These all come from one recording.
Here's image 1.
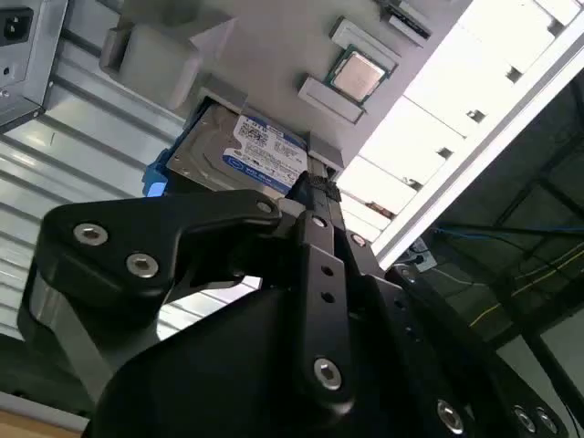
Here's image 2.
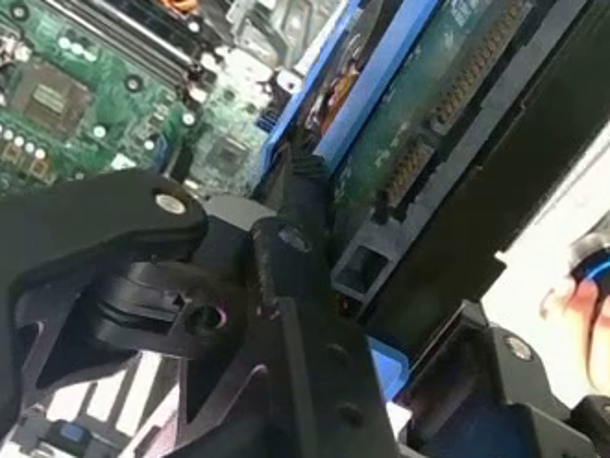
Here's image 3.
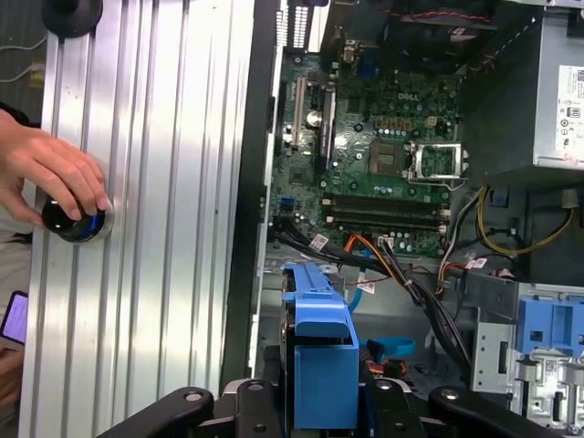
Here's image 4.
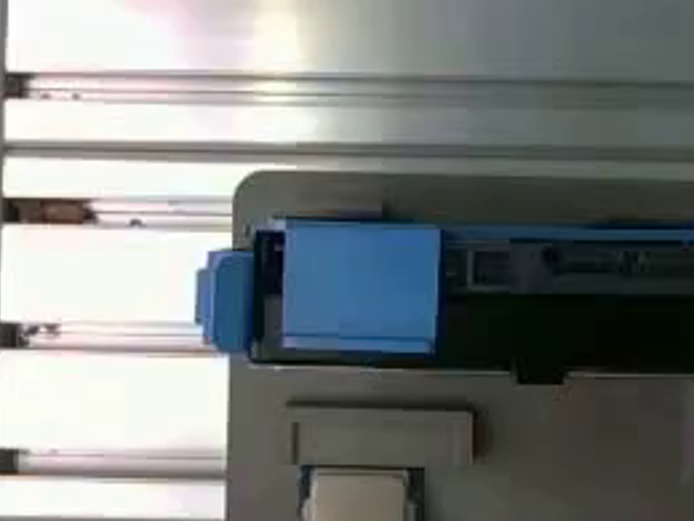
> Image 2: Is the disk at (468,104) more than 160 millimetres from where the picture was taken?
no
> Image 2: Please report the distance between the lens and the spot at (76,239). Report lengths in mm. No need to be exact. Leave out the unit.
92
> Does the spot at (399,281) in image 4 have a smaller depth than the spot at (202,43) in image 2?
yes
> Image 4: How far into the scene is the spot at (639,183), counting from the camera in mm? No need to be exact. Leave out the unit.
331
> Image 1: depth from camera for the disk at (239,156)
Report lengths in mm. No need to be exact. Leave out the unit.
222
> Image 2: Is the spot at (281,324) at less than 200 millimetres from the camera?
yes
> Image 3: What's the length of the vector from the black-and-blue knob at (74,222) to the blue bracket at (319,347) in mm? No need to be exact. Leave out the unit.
399
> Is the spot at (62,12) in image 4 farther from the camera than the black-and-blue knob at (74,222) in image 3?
no
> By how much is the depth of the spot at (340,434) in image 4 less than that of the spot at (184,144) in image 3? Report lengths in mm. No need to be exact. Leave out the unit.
147
